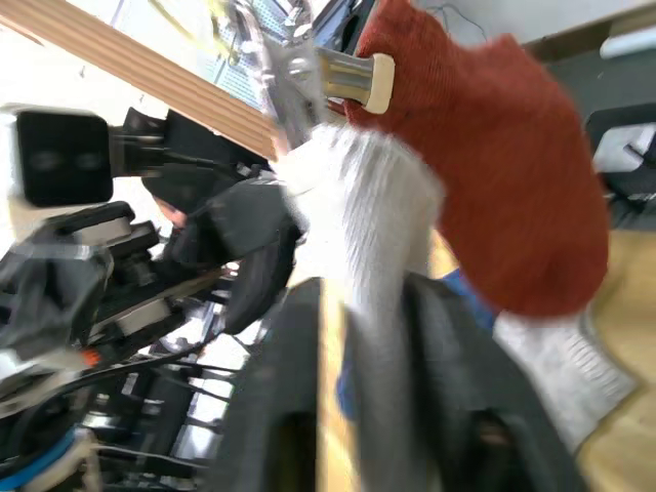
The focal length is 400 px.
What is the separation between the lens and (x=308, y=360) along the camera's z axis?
0.068 meters

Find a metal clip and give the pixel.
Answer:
[282, 92]

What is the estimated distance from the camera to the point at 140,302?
7.46 inches

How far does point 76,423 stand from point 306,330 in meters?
0.266

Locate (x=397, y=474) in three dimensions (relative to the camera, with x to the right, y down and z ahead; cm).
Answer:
(1.2, 4.0, 6.9)

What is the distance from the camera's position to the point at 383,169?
85mm

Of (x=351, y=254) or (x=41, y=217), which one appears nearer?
(x=351, y=254)

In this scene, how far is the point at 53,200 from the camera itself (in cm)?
16.9

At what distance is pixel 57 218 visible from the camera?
170 millimetres

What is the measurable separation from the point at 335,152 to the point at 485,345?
0.172 feet

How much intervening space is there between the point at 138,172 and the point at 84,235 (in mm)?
45

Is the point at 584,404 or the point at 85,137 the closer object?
the point at 85,137

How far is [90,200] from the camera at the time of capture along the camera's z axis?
0.591 ft

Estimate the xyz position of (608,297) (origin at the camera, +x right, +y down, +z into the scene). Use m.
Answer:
(0.179, 0.033, 0.255)

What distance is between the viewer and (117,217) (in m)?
0.185

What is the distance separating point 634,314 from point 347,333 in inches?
9.59

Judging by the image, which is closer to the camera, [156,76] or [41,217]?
[41,217]

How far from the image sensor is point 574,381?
254 millimetres
